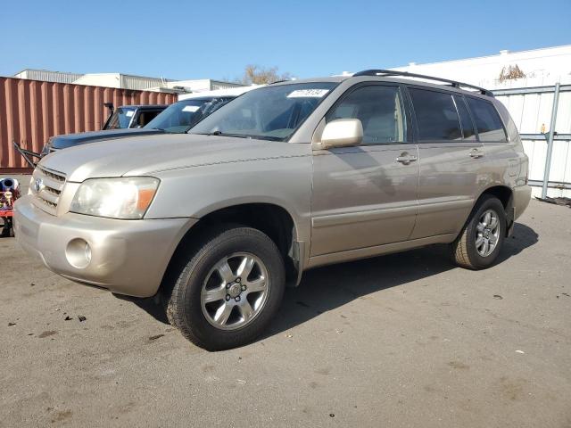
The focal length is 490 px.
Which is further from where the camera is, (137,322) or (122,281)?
(137,322)

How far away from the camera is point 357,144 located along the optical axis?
3605mm

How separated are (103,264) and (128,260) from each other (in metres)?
0.14

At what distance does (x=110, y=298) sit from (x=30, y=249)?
3.36 feet

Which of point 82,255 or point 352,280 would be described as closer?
point 82,255

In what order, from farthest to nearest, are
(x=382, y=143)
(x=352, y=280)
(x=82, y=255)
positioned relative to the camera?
(x=352, y=280) > (x=382, y=143) > (x=82, y=255)

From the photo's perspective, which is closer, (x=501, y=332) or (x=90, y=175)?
(x=90, y=175)

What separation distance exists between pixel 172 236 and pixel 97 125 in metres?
12.8

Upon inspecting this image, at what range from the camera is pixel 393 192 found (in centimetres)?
393

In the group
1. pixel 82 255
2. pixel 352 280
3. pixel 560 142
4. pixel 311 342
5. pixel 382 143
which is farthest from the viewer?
pixel 560 142

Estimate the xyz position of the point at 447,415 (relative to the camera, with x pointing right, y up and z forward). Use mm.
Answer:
(835, -1038, 2537)

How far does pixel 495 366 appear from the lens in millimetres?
3047

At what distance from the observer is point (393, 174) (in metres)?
3.91

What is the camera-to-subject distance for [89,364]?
9.57 ft

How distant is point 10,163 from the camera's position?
1310 cm

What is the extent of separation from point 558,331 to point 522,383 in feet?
3.32

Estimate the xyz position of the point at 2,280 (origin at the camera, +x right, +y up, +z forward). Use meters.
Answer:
(-2.51, -0.59, 4.36)

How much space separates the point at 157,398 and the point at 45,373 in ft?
2.38

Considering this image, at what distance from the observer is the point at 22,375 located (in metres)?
2.76

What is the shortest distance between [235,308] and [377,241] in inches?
54.8

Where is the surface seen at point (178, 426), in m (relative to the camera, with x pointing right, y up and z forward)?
(-0.51, -1.02, 2.37)

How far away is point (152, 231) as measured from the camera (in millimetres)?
2723

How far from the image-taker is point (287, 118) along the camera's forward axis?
3.71 meters
